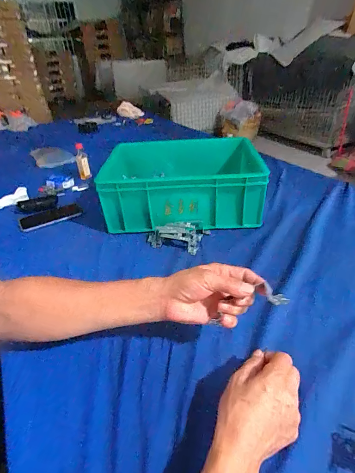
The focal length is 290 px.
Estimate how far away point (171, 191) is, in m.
0.718
